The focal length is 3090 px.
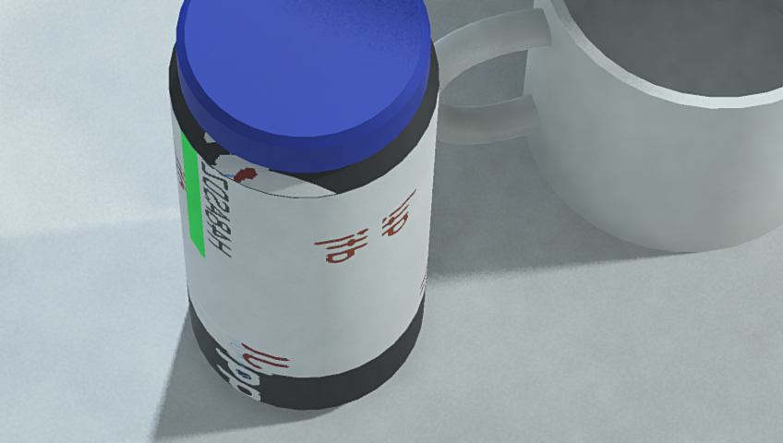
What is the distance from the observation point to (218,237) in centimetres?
71.4

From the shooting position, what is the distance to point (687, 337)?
2.641 ft

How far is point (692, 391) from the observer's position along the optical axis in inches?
31.42

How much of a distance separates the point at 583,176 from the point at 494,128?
26 millimetres

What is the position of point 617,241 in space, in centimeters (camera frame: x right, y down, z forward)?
(6.0, 0.5, 81.7)

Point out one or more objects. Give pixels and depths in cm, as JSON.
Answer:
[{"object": "mug", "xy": [633, 126], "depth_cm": 76.3}]

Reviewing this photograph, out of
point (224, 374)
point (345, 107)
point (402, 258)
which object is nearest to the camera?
point (345, 107)

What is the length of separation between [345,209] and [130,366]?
0.130m

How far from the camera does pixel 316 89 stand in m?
0.669

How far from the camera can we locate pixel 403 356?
2.587 ft

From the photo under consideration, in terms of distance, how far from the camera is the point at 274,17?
677 mm

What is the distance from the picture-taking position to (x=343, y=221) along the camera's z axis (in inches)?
27.29

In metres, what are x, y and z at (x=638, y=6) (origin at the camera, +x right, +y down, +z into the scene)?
(0.068, -0.059, 0.845)

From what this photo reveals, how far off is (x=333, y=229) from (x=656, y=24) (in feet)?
0.584

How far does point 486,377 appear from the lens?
0.799 meters

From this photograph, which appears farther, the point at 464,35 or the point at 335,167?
the point at 464,35

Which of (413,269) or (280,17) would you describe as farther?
(413,269)

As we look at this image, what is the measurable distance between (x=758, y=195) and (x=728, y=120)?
47 mm
